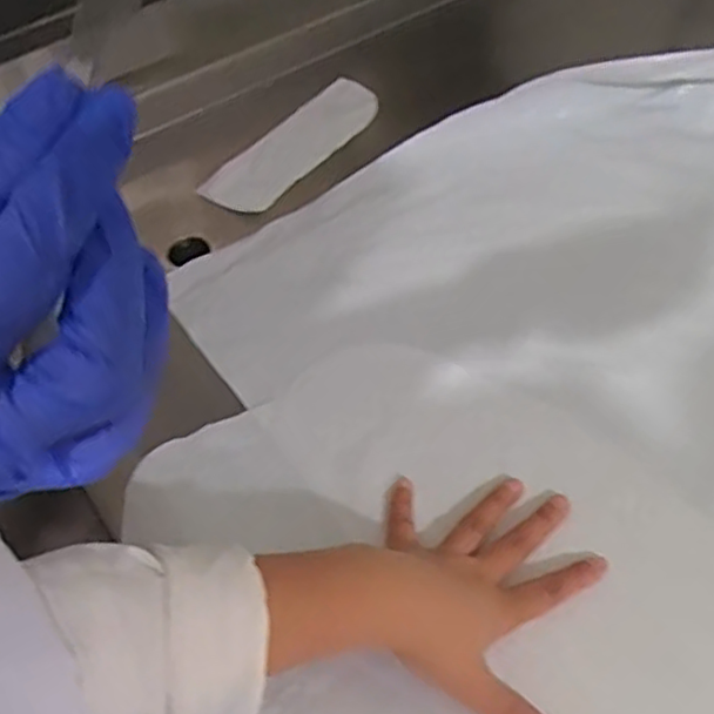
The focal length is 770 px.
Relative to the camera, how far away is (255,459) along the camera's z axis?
500mm

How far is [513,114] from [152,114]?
1.090 feet

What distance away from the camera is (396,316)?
1.937 feet

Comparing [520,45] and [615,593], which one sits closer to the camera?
[615,593]

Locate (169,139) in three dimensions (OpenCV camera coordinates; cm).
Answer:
(-17.7, -20.5, 72.3)

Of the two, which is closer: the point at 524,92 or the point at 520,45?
the point at 524,92

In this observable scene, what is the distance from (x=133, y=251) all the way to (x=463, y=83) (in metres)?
0.928

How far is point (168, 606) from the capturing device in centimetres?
30.4

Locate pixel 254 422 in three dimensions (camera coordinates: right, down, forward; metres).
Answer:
(-0.070, 0.045, 0.523)

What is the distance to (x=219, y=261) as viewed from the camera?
2.074ft

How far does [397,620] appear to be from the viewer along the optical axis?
0.371 metres

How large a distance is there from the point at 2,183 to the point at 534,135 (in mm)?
596

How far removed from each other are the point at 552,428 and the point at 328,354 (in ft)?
0.554

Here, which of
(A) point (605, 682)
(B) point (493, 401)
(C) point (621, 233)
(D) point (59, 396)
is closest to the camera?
(D) point (59, 396)

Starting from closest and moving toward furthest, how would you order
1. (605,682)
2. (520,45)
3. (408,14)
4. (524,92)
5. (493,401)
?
1. (605,682)
2. (493,401)
3. (524,92)
4. (408,14)
5. (520,45)

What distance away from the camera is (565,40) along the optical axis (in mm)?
1098

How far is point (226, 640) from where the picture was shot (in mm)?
313

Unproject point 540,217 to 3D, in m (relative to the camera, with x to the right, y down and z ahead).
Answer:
(0.152, -0.115, 0.638)

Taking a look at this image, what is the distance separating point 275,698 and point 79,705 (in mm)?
125

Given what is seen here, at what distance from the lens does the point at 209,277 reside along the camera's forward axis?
620mm

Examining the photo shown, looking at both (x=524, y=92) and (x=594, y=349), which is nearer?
(x=594, y=349)

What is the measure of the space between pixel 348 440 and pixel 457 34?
0.632 metres

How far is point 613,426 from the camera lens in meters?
0.518
